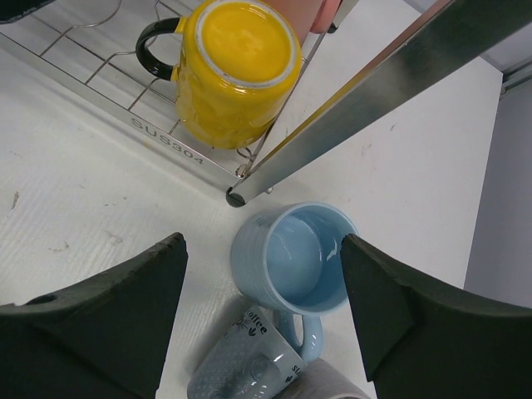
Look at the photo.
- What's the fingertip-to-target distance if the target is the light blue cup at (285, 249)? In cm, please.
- Approx. 18.6 cm.
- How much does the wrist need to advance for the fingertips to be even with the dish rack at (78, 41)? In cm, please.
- Approx. 23.5 cm.
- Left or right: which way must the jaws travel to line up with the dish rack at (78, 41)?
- Left.
